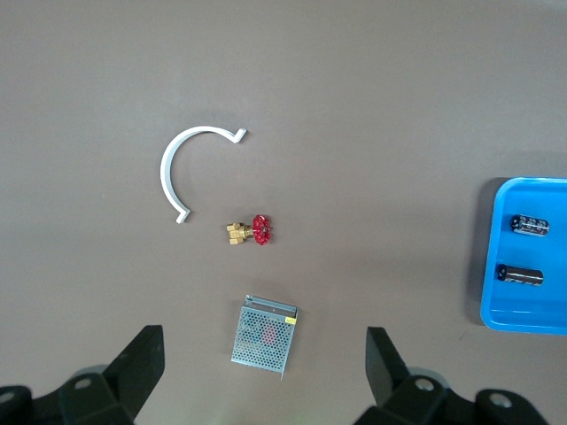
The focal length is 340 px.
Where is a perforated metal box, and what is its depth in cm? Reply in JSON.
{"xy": [267, 323], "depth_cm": 61.0}
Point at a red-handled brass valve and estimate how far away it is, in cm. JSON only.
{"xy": [239, 232], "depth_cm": 59.7}
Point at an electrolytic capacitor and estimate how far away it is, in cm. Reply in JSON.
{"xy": [507, 274], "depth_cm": 57.1}
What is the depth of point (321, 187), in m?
0.60
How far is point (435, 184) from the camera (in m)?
0.58
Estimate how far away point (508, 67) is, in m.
0.55
